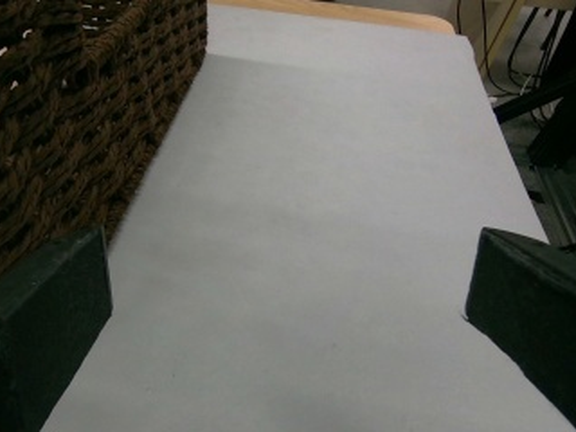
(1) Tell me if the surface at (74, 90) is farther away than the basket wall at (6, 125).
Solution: Yes.
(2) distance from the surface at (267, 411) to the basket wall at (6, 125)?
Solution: It comes to 4.7 inches.
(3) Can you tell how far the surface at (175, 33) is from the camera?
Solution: The depth is 8.8 inches.
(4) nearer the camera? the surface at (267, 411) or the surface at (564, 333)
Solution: The surface at (564, 333) is nearer.
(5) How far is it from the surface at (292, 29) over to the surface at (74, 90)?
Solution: About 9.9 inches apart.
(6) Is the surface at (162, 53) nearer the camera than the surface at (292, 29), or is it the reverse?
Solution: The closer one is the surface at (162, 53).
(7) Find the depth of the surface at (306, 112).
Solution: Estimated at 10.1 inches.
